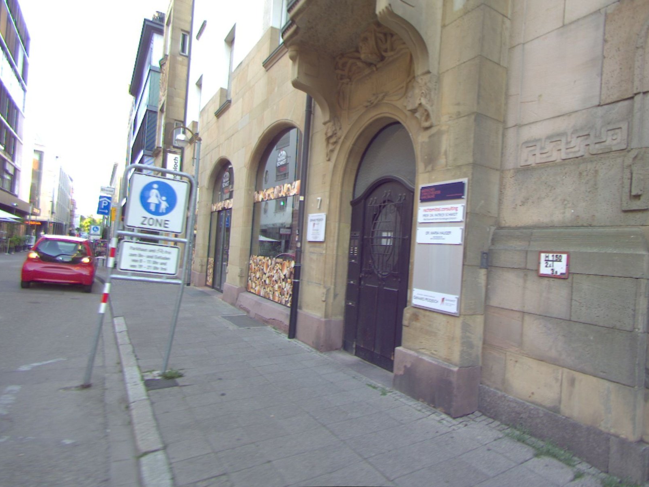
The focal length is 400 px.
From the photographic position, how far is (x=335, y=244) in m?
5.73

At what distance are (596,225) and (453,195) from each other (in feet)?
3.75

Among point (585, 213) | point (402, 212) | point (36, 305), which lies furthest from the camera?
point (36, 305)

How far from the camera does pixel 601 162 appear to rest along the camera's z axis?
9.44ft

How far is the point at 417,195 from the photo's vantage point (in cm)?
399

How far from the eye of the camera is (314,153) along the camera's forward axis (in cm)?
606

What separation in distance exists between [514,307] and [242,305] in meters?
6.40

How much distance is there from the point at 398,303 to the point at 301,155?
3.05 m

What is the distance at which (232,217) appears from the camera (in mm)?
9791

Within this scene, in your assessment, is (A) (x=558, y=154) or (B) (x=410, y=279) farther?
(B) (x=410, y=279)

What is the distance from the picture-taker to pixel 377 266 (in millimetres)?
6222

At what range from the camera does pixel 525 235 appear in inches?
131

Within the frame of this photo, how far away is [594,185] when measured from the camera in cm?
290

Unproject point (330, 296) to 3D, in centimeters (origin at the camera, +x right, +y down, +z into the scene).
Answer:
(10, 73, 572)

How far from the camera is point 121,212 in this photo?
437 cm

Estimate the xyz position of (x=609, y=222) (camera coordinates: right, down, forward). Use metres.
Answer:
(2.08, -0.15, 2.80)

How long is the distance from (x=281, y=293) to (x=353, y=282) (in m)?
2.25

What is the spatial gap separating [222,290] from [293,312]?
421cm

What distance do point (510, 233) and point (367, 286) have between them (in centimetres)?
215

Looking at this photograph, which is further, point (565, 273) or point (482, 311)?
point (482, 311)

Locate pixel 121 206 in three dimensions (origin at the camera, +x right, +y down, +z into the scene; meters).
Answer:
(-2.16, -0.38, 4.40)

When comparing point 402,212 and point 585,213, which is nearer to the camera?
point 585,213

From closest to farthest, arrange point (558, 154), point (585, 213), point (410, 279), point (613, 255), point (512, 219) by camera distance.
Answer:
point (613, 255) → point (585, 213) → point (558, 154) → point (512, 219) → point (410, 279)
